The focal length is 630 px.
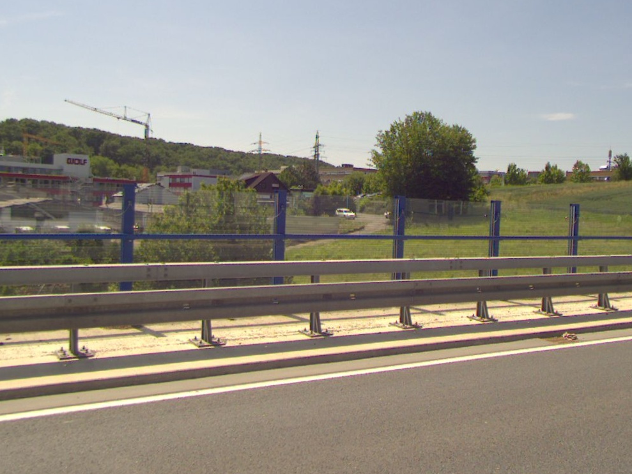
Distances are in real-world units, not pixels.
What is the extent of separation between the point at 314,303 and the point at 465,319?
2275 millimetres

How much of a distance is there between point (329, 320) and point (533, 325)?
2.68 metres

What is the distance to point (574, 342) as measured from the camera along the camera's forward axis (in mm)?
7440

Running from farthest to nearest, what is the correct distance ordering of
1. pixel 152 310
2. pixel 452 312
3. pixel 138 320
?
pixel 452 312 > pixel 138 320 > pixel 152 310

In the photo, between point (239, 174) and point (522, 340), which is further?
point (239, 174)

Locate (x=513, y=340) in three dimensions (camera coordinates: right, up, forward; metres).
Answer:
(2.35, -1.18, 7.53)

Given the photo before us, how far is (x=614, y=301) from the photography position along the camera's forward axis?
9.97 meters

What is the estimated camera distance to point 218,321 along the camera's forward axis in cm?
728

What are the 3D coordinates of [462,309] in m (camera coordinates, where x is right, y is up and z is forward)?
(2.01, -0.96, 8.69)

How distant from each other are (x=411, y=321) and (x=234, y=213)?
34.3 m

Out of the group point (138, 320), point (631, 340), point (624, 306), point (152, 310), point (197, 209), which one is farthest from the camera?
point (197, 209)

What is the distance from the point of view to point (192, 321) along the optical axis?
7.23 metres

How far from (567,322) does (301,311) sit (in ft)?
11.7

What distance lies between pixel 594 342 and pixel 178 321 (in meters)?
4.87

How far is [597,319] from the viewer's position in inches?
345

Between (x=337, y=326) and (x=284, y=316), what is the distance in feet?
2.53

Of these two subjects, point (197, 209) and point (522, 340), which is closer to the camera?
point (522, 340)

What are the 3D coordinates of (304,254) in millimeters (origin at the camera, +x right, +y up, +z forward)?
(-132, -190, 7195)

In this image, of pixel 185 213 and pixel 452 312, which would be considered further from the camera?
pixel 185 213

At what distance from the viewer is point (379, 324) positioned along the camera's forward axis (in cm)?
749

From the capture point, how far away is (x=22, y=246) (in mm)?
28307

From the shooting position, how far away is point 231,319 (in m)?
7.26

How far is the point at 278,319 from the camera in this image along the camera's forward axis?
7470 mm
